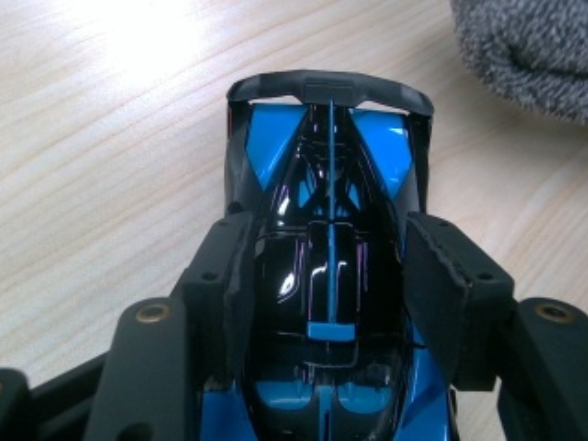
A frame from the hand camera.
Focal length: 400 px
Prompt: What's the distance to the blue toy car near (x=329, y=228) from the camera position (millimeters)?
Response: 93

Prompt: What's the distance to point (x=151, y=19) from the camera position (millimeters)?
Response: 192

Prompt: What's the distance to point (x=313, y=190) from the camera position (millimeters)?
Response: 101

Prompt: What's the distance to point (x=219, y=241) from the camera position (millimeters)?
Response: 84

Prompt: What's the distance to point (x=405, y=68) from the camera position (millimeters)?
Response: 190

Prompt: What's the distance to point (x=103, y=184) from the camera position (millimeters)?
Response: 150

